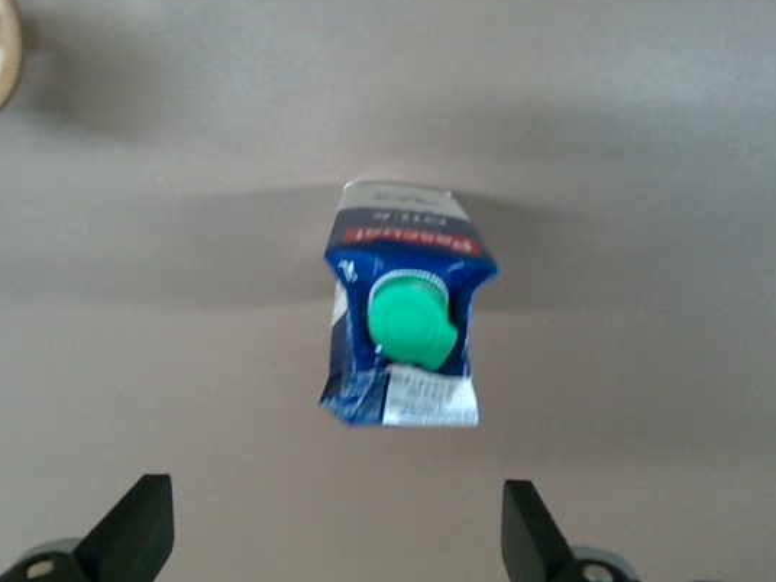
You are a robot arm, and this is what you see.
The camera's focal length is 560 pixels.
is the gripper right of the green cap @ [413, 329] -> no
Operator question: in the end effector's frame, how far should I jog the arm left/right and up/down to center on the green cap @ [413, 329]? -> 1.0 in right, 1.8 in up
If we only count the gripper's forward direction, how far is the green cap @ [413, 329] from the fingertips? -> about 2.1 in
